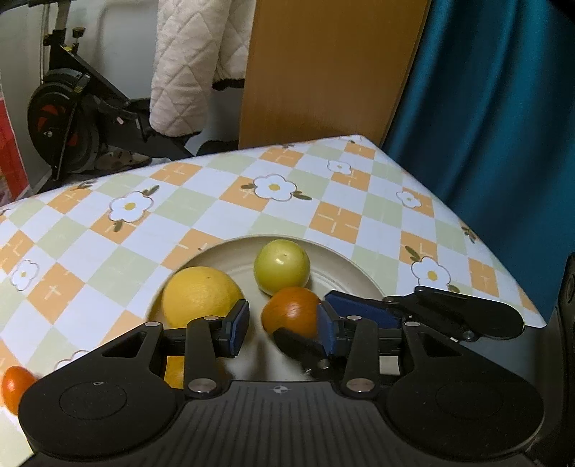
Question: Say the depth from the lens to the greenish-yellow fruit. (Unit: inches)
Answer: 7.9 inches, roughly.

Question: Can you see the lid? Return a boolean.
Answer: False

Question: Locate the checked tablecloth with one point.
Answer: [216, 216]

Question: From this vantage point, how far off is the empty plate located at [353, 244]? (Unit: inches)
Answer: I can't spot any empty plate.

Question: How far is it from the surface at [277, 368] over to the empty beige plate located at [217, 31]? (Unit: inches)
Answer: I don't see the empty beige plate anywhere in the frame.

